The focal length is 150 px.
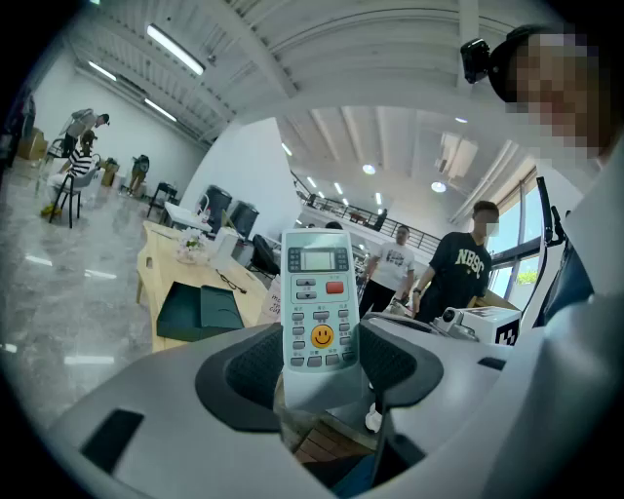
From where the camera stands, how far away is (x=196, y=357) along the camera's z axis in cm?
4.1

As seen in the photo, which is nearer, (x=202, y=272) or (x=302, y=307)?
(x=302, y=307)

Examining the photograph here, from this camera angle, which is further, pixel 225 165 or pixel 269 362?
pixel 225 165

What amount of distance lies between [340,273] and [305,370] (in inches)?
2.70

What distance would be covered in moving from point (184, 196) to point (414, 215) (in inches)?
290.40

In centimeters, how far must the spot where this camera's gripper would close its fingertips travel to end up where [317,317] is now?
2.6

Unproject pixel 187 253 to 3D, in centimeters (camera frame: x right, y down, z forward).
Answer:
(-69.2, 2.4, 64.6)

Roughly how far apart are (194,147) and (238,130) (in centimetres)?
239.3

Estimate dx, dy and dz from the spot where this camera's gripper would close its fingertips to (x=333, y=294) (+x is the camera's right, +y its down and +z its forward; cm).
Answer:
(0.3, -2.4, -1.7)

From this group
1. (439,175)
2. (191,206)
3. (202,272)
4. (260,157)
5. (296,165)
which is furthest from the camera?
(296,165)

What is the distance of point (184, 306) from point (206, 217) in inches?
58.09

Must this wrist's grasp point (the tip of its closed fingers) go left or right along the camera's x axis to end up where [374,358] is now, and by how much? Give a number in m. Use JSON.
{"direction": "right", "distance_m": 0.025}

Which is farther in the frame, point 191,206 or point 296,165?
point 296,165

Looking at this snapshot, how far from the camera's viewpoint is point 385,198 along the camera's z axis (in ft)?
19.09

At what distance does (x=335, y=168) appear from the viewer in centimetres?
605.6

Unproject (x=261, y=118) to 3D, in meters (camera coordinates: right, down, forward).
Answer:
(-0.933, -2.248, 1.944)

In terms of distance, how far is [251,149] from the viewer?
2.94m

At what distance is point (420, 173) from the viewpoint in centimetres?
437.4

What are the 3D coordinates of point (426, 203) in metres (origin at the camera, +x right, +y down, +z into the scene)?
(4.436, -1.863, 4.986)

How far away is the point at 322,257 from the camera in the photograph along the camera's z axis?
0.10 m

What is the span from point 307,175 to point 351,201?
2.40 meters

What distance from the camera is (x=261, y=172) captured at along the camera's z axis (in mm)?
3575

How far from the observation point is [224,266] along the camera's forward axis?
897 mm

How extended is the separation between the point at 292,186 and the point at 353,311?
542.8cm

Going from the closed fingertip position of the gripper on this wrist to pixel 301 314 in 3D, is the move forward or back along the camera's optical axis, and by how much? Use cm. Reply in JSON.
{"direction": "back", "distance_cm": 2.2}

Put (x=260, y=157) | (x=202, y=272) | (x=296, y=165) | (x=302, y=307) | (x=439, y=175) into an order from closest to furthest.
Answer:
(x=302, y=307) → (x=202, y=272) → (x=260, y=157) → (x=439, y=175) → (x=296, y=165)

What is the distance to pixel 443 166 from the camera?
9.815ft
